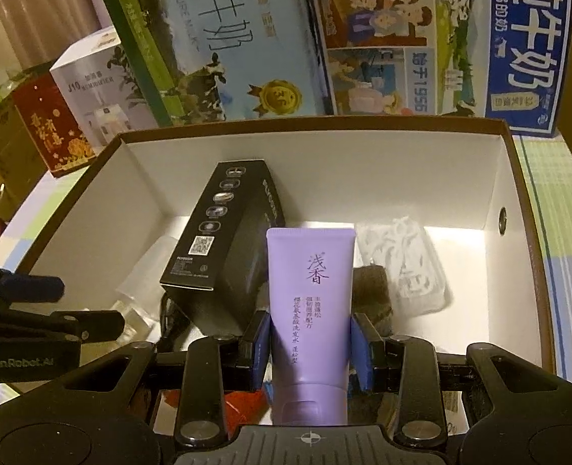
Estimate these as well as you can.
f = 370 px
In the real scene, the surface at (418, 347) and the surface at (50, 25) are separated by 190.4 centimeters, point to point.
The surface at (311, 218) has a depth from the camera of 35.3 centimeters.
In camera coordinates, the surface at (450, 79) has a depth of 36.4 centimeters.
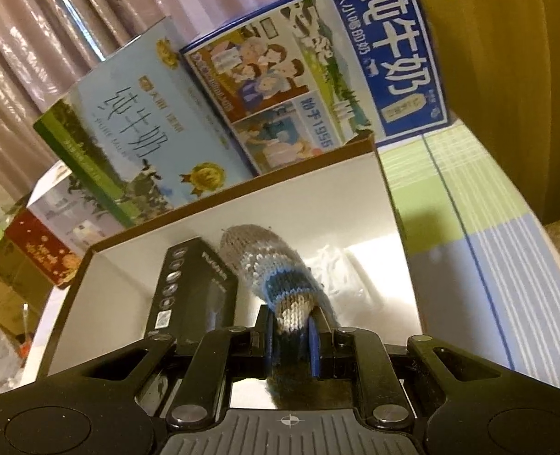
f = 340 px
In the real scene, the surface at (74, 170) and the surface at (424, 37) are separated by 47.9 centimeters, point to point.
The surface at (339, 235) has a depth from the camera of 33.7 centimeters.
In camera coordinates, the surface at (480, 349) has a depth of 22.2 centimeters.
